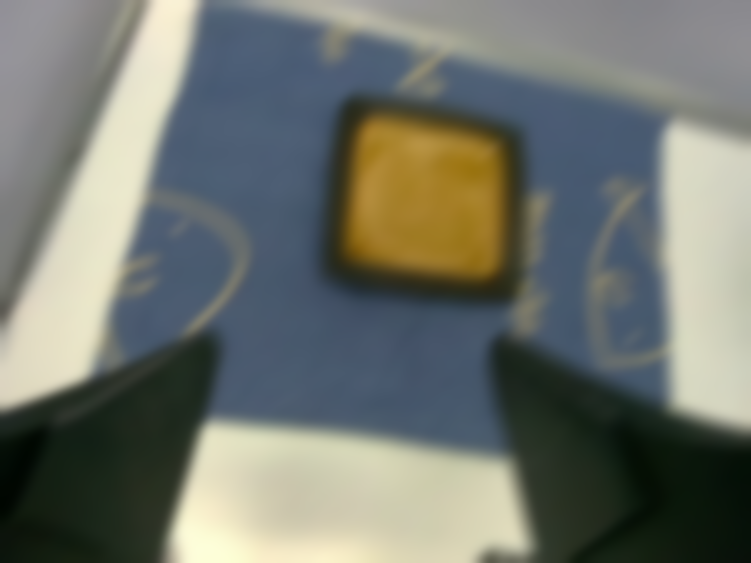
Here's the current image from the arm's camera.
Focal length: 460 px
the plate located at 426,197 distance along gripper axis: 11.2 in
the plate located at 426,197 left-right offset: right: 2.4 in
